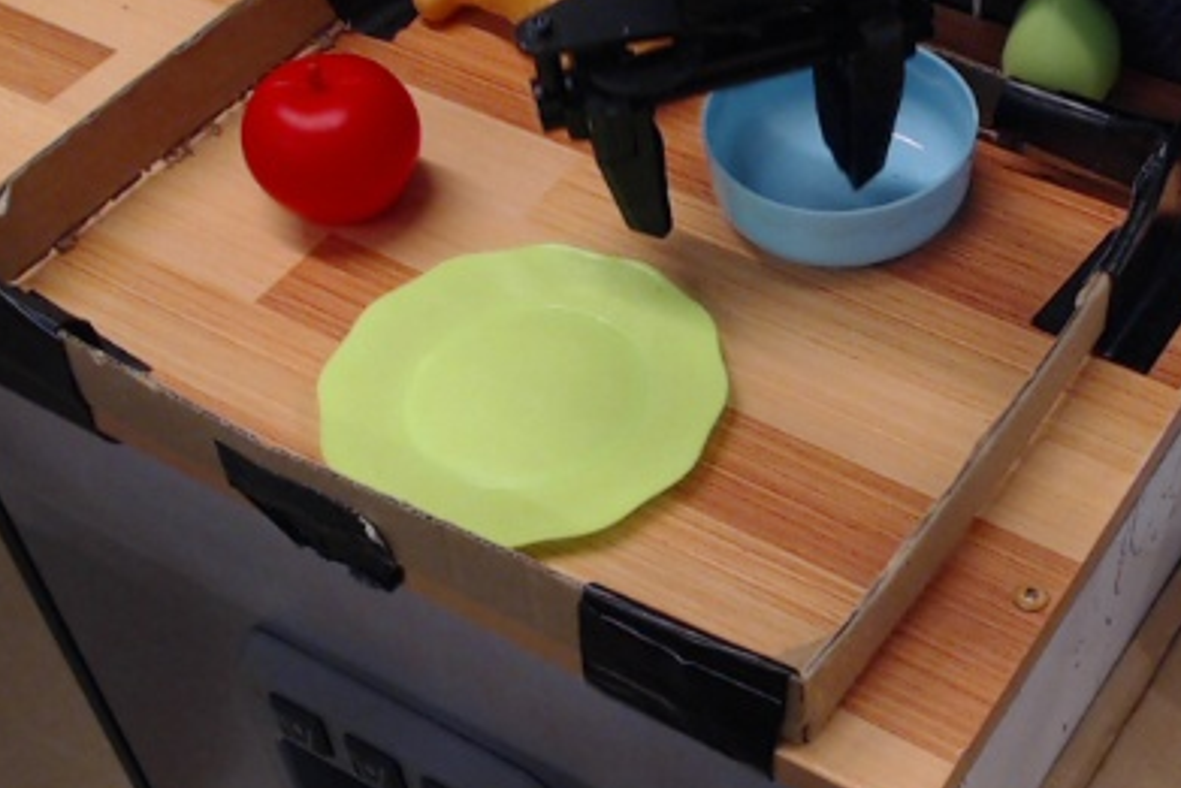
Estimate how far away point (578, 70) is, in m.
0.438
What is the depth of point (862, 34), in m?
0.450
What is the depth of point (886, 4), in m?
0.452
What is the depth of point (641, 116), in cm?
44.1
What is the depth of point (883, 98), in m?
0.465
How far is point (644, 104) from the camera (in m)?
0.441
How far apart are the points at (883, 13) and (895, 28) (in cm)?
0.5
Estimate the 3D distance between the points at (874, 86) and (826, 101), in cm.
3.3
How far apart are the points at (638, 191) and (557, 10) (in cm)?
5.1
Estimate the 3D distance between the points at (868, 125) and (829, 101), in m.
0.020
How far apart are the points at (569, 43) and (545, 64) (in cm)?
1.0
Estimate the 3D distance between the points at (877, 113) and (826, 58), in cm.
2.0
